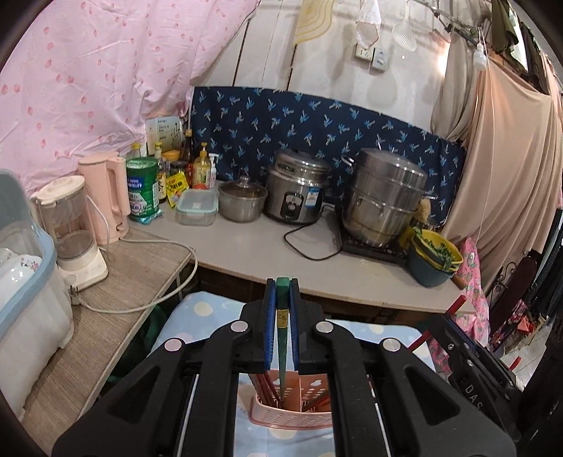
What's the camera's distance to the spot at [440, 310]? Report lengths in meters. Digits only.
0.567

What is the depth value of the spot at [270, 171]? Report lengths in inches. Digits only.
32.0

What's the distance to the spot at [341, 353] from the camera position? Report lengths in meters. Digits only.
0.061

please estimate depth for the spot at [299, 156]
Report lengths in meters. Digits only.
0.780

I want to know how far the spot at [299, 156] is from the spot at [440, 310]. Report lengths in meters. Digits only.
0.769

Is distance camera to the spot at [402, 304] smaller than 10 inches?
No.

